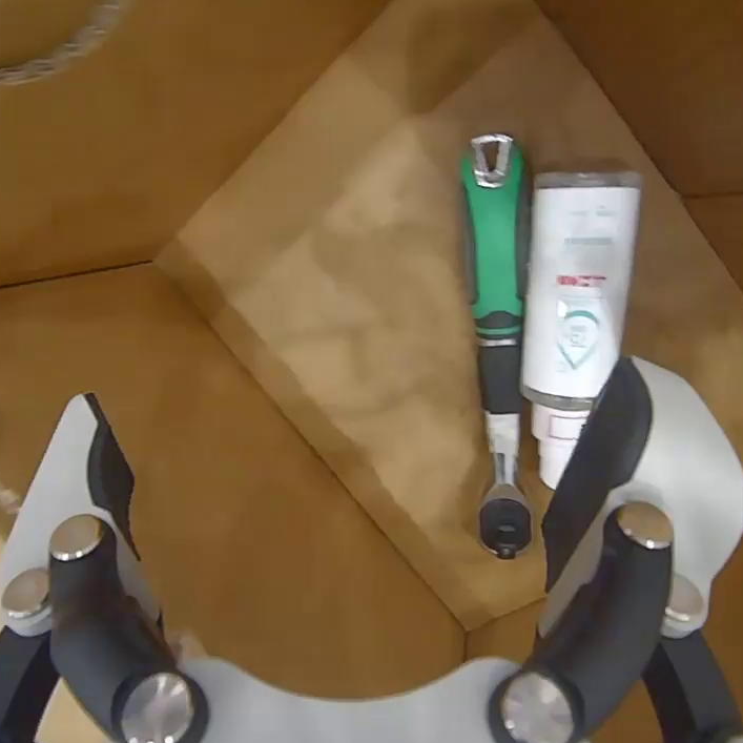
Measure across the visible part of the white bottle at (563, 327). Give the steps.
Actual size ≈ 4.0 cm
Opposite edges: (524, 324), (622, 332)
Size in the image = √((622 - 524)² + (332 - 324)²) = 98 px
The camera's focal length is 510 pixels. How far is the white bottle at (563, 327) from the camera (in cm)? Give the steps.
Depth = focal length × actual size / size in the image = 510 × 4.0 / 98 = 20.8 cm
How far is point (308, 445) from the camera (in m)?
0.286
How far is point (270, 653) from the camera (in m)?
0.186
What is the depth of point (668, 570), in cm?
6.7
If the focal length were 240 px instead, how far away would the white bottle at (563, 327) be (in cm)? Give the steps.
Depth = focal length × actual size / size in the image = 240 × 4.0 / 98 = 9.8 cm
